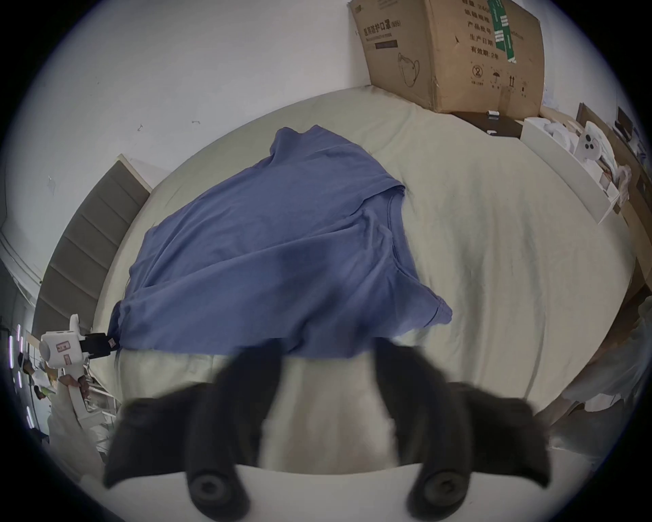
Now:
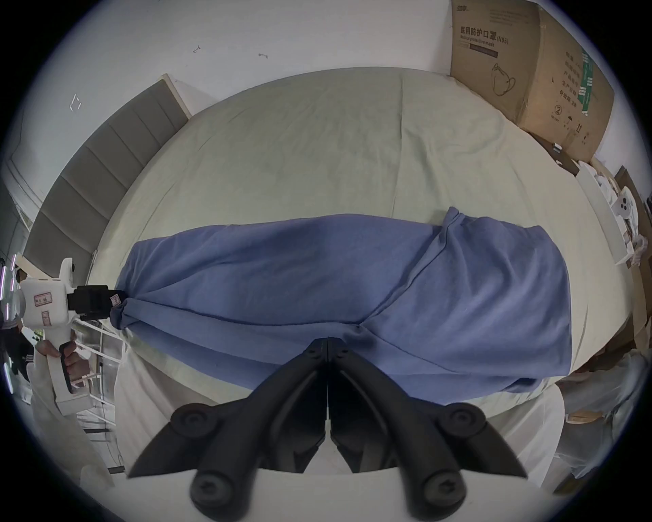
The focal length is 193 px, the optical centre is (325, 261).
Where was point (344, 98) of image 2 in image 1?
[244, 160]
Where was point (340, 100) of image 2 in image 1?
[240, 163]
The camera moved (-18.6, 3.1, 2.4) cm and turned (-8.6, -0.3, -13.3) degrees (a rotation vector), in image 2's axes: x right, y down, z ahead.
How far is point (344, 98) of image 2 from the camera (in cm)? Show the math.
Match in image 1: (244, 160)
Lens distortion: too large to triangulate
Depth ≈ 36.5 cm
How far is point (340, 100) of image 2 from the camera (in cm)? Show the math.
Match in image 1: (240, 163)
Lens distortion: too large to triangulate
Depth ≈ 36.2 cm
